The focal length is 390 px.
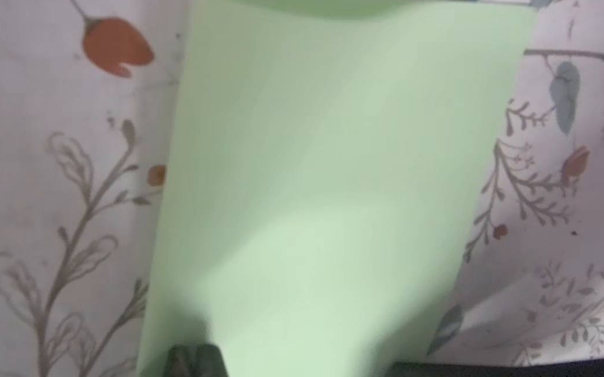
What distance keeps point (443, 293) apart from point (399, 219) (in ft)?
0.13

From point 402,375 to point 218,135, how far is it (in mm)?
100

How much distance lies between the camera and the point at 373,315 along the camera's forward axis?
5.01 inches

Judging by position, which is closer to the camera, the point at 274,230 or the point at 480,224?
the point at 274,230

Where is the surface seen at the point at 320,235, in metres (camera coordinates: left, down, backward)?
(-0.003, 0.011, -0.102)

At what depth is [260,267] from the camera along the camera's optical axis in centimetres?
9.6

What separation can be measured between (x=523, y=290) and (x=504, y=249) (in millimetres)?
27

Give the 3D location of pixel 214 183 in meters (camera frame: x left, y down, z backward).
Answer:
(0.019, -0.001, -0.080)

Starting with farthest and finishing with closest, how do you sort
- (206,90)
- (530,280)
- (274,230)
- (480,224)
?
1. (530,280)
2. (480,224)
3. (274,230)
4. (206,90)

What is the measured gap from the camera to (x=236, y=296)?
0.10 m

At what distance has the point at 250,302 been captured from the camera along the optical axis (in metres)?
0.10

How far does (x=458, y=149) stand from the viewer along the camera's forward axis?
0.383ft

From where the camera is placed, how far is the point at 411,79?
0.10 meters

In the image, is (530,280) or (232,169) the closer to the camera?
(232,169)

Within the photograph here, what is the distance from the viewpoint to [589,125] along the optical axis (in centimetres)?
14.3

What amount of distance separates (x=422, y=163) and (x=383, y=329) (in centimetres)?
5.1

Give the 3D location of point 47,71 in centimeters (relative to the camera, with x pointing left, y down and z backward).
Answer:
(4.1, -1.8, -5.5)

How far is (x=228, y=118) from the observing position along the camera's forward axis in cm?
7.6

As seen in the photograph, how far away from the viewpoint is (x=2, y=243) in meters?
0.06

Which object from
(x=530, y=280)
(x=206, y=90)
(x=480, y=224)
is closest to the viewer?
(x=206, y=90)

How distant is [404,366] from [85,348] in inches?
3.91

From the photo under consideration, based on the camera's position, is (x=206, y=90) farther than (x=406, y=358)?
No

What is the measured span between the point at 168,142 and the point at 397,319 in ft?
0.31
